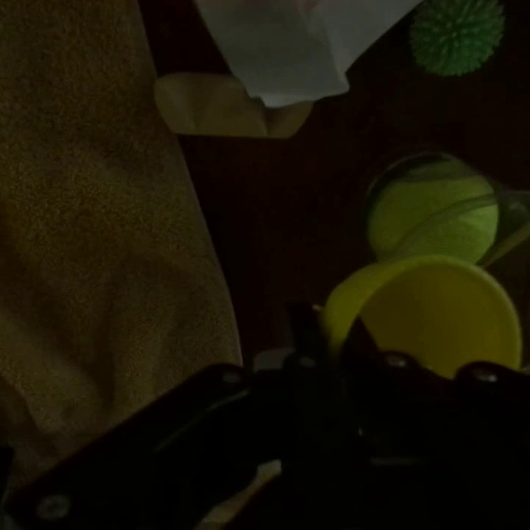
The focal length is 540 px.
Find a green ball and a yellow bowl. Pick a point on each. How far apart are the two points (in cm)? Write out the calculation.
Green ball: at (456, 30), depth ≈ 22.8 cm
Yellow bowl: at (450, 326), depth ≈ 18.1 cm
Offset across the image ≈ 12.2 cm
Depth offset = 22.8 - 18.1 = 4.7 cm
Total distance = sqrt(offset across the image^2 + depth offset^2) = sqrt(12.2^2 + 4.7^2) = 13.1 cm
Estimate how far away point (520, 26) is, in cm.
25.1
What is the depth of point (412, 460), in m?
0.10
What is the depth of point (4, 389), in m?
0.36
